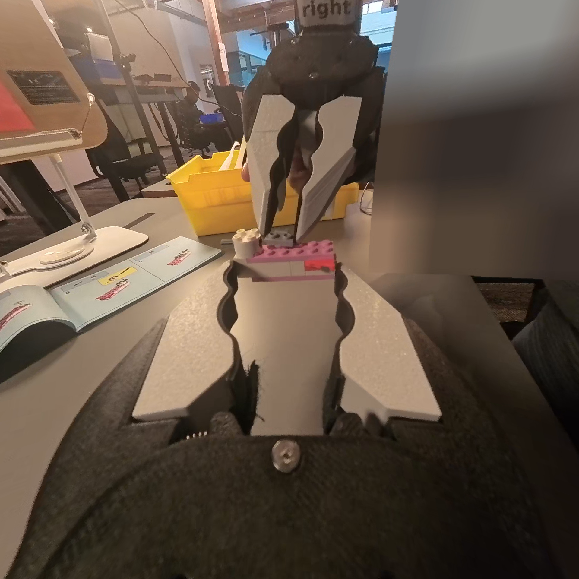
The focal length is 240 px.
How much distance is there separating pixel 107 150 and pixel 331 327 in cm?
297.2

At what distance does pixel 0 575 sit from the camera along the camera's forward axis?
0.12m

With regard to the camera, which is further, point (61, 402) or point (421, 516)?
point (61, 402)

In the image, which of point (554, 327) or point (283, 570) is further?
point (554, 327)

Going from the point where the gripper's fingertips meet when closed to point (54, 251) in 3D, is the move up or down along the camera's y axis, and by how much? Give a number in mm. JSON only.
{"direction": "up", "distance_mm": 50}

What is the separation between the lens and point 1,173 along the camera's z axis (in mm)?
2043

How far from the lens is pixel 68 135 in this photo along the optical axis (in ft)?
1.18

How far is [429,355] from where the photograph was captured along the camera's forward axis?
3.04 inches

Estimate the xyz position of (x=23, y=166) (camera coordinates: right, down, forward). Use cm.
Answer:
(-227.6, -105.2, 207.5)

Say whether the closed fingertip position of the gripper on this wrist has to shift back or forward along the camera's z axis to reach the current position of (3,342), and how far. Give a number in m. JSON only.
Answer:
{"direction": "forward", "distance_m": 0.065}

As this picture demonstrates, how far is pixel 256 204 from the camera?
14.2 cm

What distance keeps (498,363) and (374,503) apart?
201 mm

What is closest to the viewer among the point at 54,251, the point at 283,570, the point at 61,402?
the point at 283,570

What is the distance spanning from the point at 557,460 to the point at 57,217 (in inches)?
131.67

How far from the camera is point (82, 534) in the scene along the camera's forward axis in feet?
0.13

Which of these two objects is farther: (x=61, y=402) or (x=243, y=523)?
(x=61, y=402)

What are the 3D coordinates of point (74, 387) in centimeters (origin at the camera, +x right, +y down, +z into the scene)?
(-18.1, 8.2, 20.4)

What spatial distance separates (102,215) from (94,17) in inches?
216.35

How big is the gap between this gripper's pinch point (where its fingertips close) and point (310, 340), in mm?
93

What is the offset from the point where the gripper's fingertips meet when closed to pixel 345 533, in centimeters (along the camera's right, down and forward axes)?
(0.9, 5.6, -11.2)

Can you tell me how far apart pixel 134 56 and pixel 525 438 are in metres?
1.10

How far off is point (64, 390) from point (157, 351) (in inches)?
7.94

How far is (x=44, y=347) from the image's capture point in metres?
0.24

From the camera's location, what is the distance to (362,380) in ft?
0.23

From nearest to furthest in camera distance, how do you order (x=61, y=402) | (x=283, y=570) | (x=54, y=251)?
(x=283, y=570) < (x=61, y=402) < (x=54, y=251)

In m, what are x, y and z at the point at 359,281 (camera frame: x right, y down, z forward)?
(0.033, -0.004, 0.115)

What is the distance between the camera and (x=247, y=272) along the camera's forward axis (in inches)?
5.45
